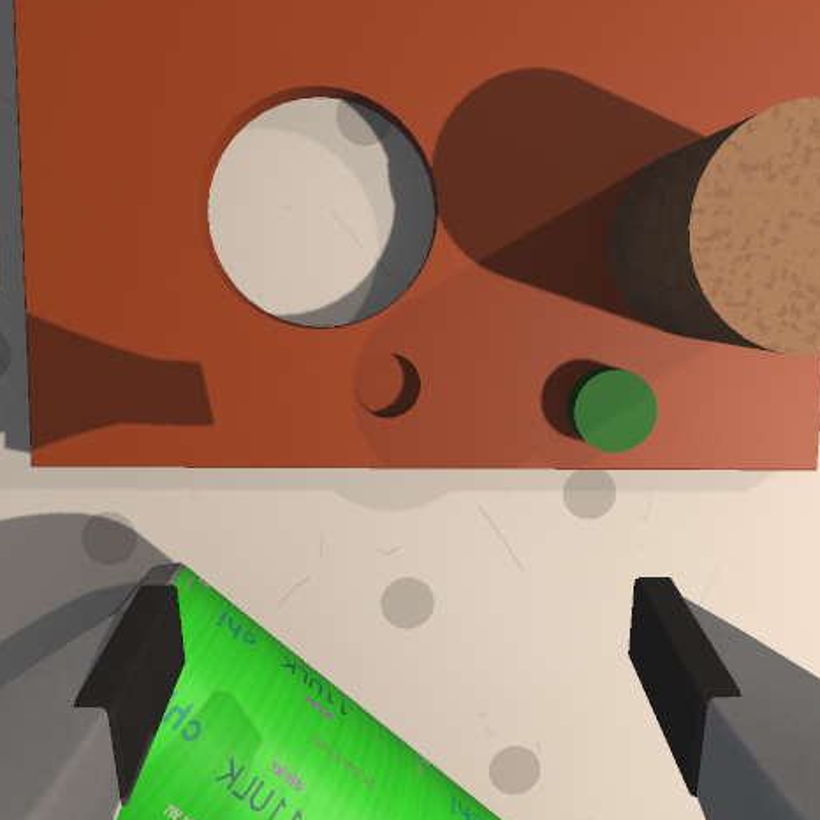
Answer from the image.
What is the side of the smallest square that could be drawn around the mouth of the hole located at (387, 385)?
0.015 meters
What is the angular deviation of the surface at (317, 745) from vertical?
30°
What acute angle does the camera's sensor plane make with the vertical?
81°
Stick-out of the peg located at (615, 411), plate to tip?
0.007 meters
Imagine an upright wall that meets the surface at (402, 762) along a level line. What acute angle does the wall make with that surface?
5°
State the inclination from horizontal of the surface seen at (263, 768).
39°
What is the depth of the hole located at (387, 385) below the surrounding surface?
0.004 meters
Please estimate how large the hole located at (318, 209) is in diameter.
0.054 meters
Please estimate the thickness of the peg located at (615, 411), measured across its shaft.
0.019 meters
